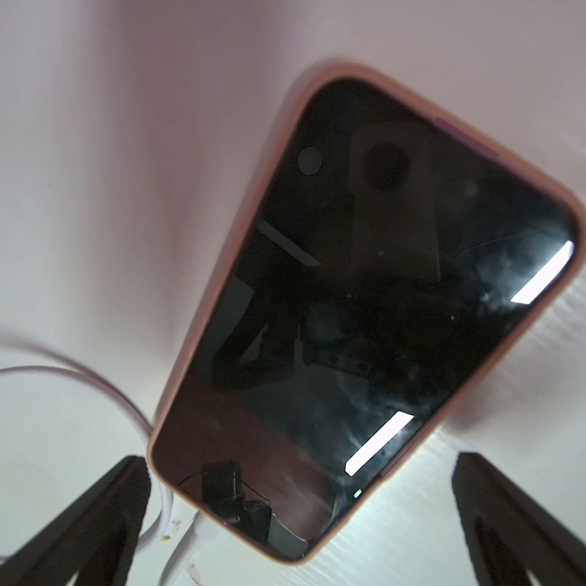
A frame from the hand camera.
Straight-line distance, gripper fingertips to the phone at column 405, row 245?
0.068 meters.
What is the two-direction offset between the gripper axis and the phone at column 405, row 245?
0.027 meters to the right, 0.059 meters up.
